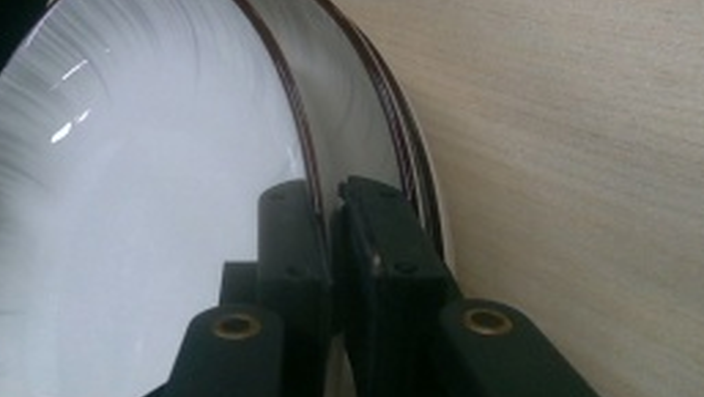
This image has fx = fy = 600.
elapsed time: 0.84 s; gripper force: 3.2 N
From the camera's viewpoint, is the point at (110,184) closer in than the point at (680,214)?
no
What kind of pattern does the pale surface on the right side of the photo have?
Fine wood grain
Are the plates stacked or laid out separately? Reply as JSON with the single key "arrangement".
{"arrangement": "stacked"}
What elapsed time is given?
0.84 s
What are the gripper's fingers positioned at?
The gripper's fingers are at the rim of the top plate.
How far would I have to move to get from the point at (379,379) to the top plate @ (108,195) in a straight line (m)?
0.157 m
Distance from camera: which is greater, the top plate @ (108,195) or the point at (382,346)?
the top plate @ (108,195)
